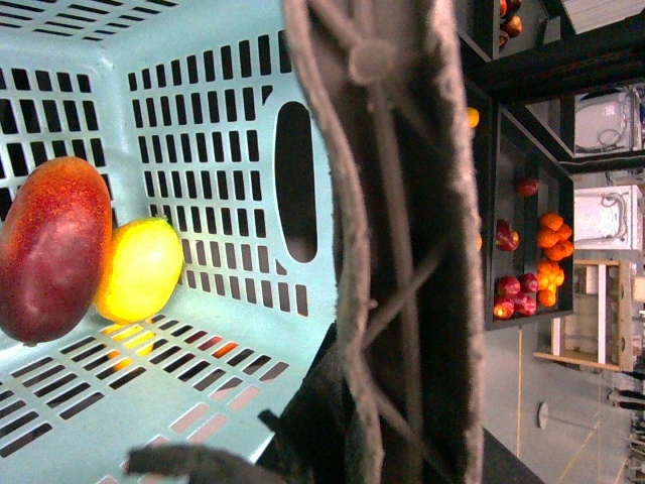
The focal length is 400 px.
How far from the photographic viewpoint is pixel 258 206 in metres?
0.274

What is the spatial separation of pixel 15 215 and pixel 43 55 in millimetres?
116

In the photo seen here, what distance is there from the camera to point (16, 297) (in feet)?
0.711

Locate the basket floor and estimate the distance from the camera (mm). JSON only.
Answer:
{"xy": [203, 344], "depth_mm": 283}

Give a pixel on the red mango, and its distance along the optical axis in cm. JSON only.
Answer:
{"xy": [50, 247], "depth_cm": 21.8}

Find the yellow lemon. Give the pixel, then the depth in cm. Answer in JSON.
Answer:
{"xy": [142, 266], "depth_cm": 28.8}

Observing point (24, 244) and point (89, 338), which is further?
point (89, 338)

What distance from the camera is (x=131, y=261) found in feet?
0.930

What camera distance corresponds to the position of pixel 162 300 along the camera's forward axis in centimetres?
30.9

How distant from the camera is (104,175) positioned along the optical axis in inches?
11.75

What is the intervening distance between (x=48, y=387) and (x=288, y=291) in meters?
0.160

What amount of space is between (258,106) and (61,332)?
0.604 feet

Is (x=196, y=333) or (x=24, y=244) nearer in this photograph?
(x=24, y=244)

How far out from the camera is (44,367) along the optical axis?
10.41 inches

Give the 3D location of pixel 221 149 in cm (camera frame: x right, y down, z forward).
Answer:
(-6.9, -6.7, 27.5)

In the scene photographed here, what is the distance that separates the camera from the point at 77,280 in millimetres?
234

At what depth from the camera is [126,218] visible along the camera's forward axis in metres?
0.313

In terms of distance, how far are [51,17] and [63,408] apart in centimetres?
22.8

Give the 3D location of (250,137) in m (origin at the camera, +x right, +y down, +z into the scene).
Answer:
(-0.047, -0.072, 0.264)
